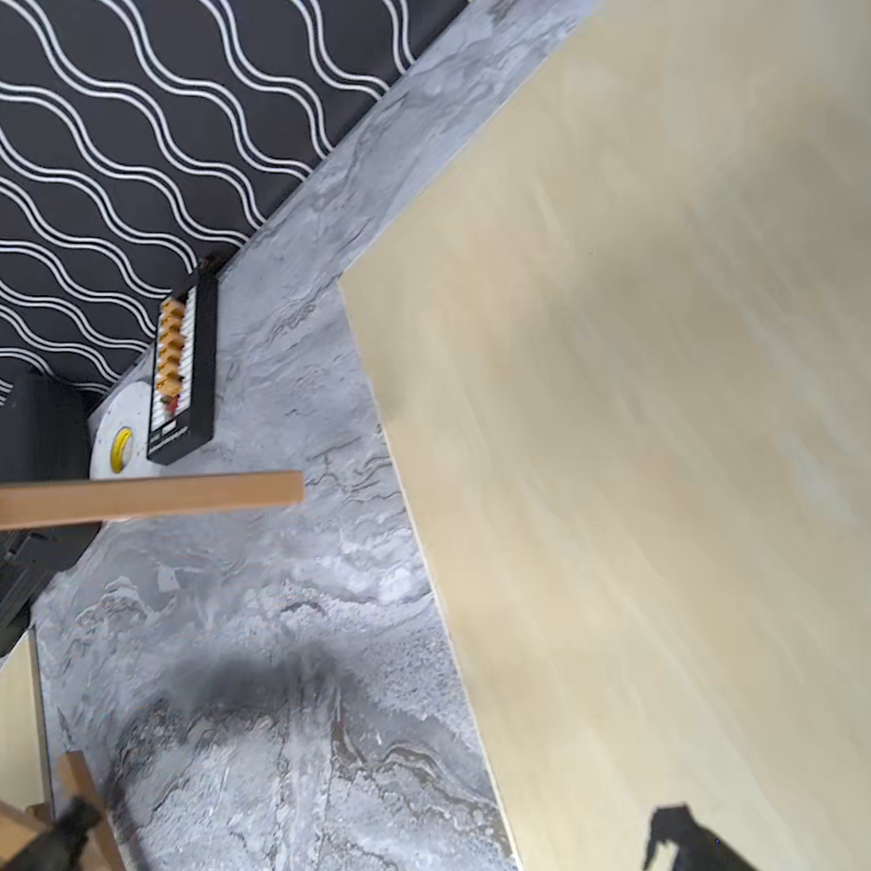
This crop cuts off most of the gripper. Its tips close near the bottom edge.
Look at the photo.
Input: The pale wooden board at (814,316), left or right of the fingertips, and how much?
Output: right: 15.8 centimeters
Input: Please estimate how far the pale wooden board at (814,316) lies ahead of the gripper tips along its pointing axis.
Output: around 16.7 centimeters
